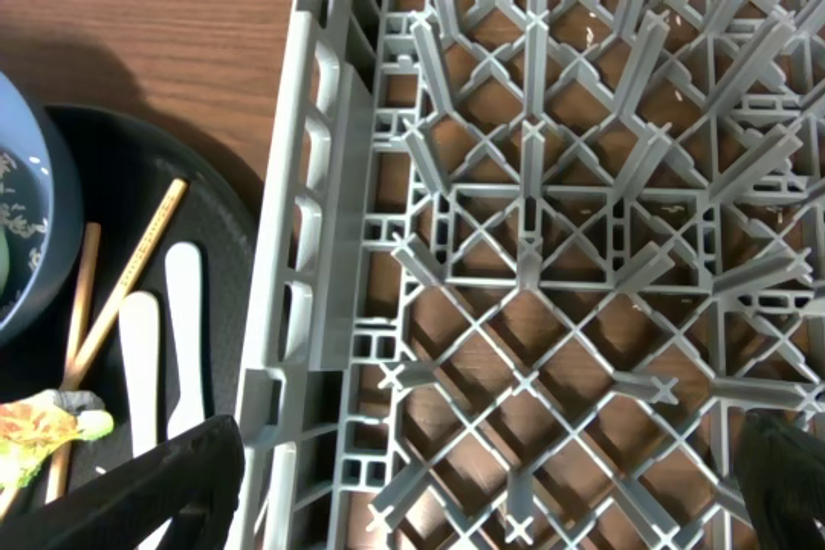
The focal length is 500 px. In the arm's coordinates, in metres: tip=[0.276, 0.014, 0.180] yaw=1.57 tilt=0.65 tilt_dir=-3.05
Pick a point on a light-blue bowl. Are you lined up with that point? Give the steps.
Light-blue bowl: pixel (38, 280)
Spot straight below the gripper: (508, 406)
Offset right in the image ≈ -0.245 m
Offset up in the image ≈ 0.063 m
Image right, in the arm's axes = (cos(yaw), sin(yaw)) = (cos(1.57), sin(1.57)) = (0.001, 1.000)
Image up, in the arm's axes = (-sin(yaw), cos(yaw)) = (-1.000, 0.001)
Move = offset right * image right + offset up * image up = -0.245 * (0.001, 1.000) + 0.063 * (-1.000, 0.001) = (-0.063, -0.245) m
Goal = tip + move = (0.276, 0.014) + (-0.063, -0.245) = (0.213, -0.231) m
Length of the move = sqrt((-0.063)^2 + (-0.245)^2) = 0.253 m
Lined up (within 0.02 m)? 0.253 >= 0.02, so no
